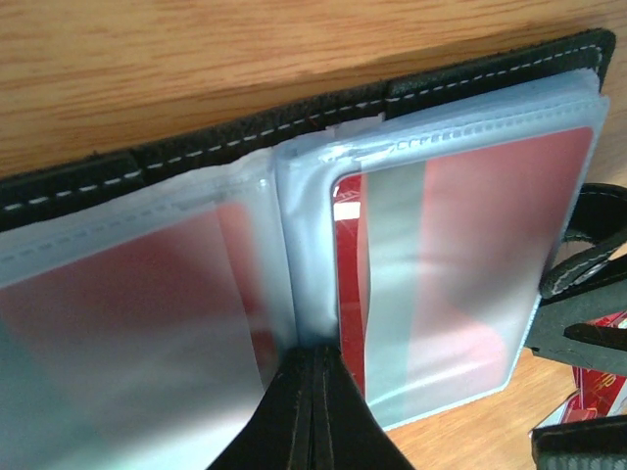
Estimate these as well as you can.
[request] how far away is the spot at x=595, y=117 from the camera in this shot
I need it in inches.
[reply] It's about 2.9 in away.
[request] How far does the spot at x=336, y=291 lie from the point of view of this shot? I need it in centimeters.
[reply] Looks like 7.7 cm.
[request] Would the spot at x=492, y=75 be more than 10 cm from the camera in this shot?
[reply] Nope.
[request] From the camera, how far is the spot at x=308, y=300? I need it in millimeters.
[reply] The depth is 76 mm.
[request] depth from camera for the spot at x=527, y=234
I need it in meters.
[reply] Somewhere near 0.089 m.
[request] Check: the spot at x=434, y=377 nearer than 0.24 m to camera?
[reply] Yep.
